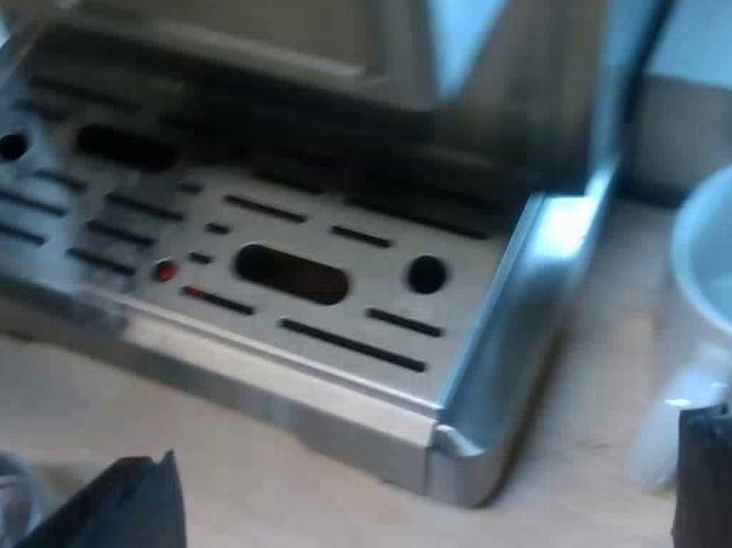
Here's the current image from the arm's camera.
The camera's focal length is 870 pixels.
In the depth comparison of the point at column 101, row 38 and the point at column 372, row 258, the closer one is the point at column 372, row 258.
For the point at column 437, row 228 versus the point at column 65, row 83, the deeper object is the point at column 65, row 83.
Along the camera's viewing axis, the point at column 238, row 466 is 39.7 cm out.
